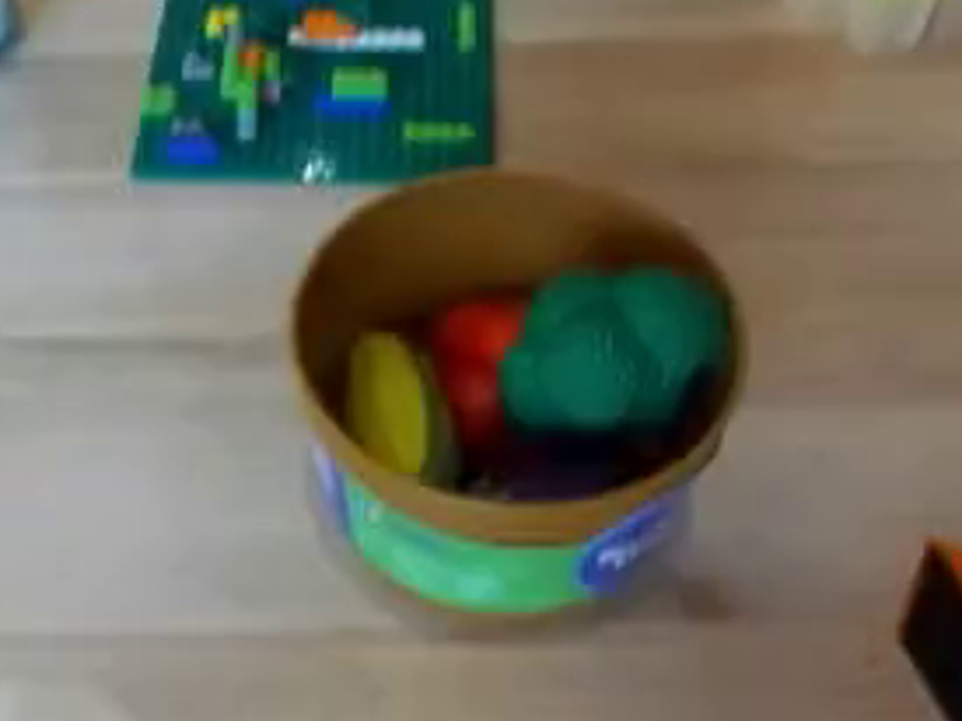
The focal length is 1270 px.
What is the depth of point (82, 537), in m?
0.482
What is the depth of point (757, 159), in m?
0.574
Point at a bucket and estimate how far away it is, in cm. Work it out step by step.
Pixel: (512, 411)
Opposite edges: (517, 176), (517, 617)
Size in pixels = 617 - 176 = 441 px
True size ~ 14.9 cm
Depth = focal length * true size / size in pixels = 1270 * 14.9 / 441 = 42.9 cm
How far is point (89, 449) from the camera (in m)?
0.504
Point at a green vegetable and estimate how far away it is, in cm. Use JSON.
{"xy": [624, 341], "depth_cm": 38.5}
